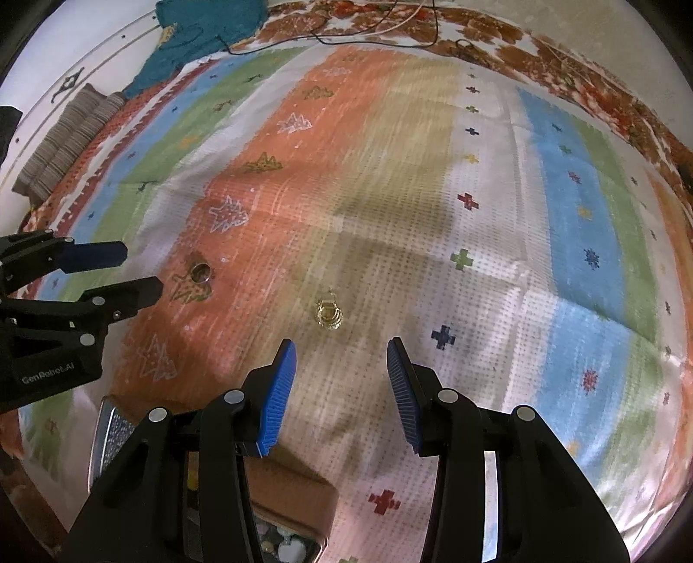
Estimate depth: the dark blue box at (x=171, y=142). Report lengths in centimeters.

dark blue box not found

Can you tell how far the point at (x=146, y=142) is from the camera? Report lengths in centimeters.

28.9 cm

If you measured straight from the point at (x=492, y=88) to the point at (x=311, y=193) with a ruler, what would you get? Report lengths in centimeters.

34.7 cm

